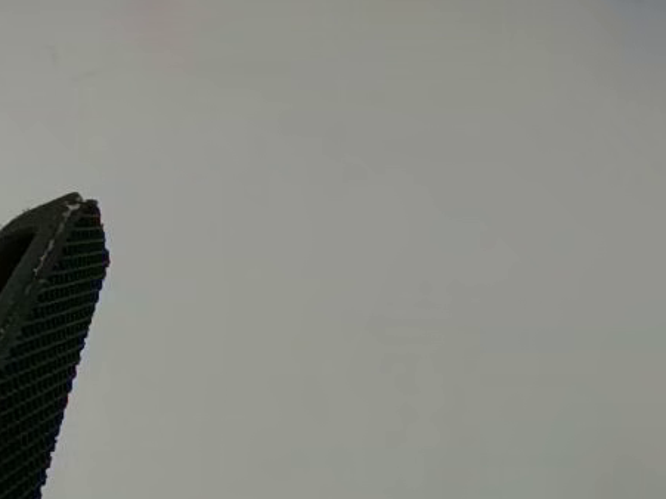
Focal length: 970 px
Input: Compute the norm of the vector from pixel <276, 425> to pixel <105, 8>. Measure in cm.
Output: 31.3 centimeters
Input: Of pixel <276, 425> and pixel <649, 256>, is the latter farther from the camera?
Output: yep
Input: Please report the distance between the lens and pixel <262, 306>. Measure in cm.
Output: 32.5 centimeters
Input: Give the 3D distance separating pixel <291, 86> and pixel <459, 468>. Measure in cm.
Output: 22.8 centimeters
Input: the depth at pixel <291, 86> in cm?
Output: 44.1 centimeters
